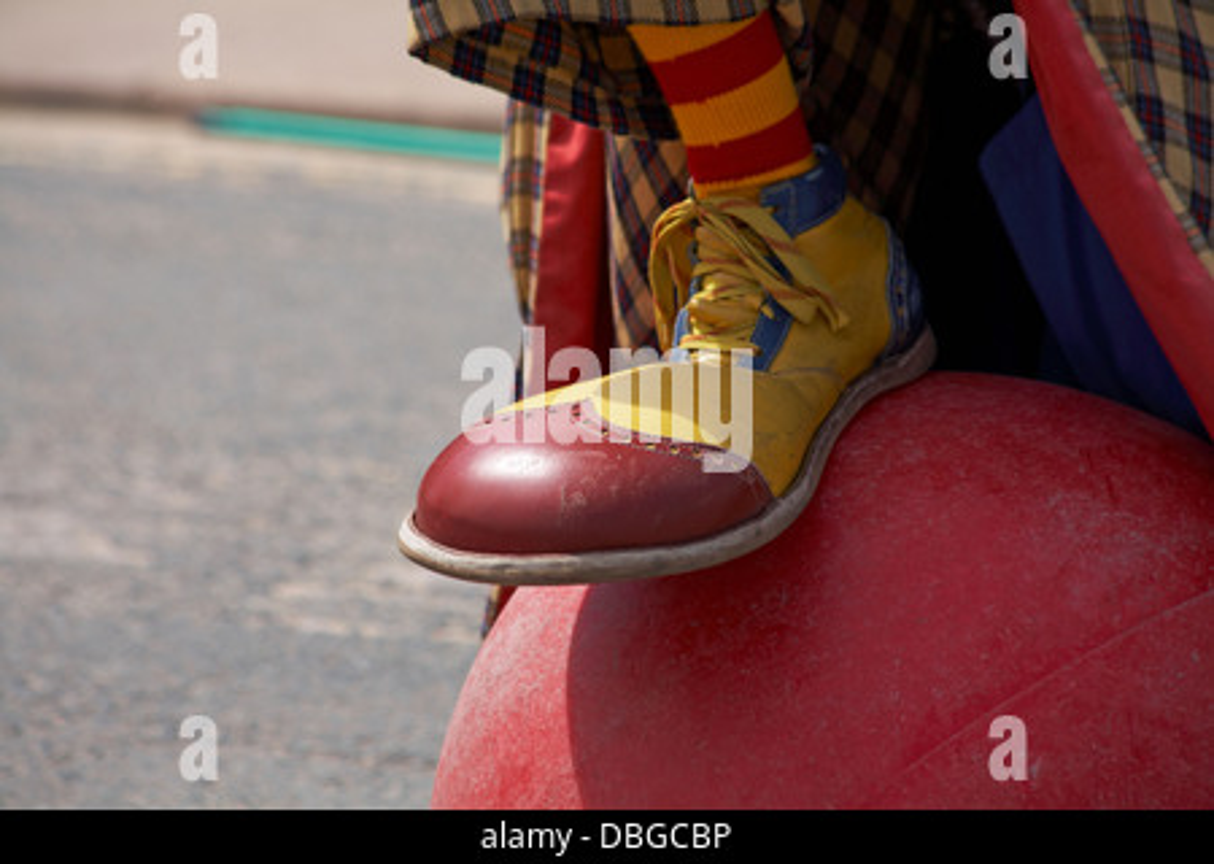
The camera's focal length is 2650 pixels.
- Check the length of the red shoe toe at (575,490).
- 0.17m
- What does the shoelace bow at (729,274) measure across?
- 0.11m
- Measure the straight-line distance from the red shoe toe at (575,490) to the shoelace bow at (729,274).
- 0.20m
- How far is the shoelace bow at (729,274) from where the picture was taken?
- 1.43m
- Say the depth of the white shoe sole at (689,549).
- 1.29m
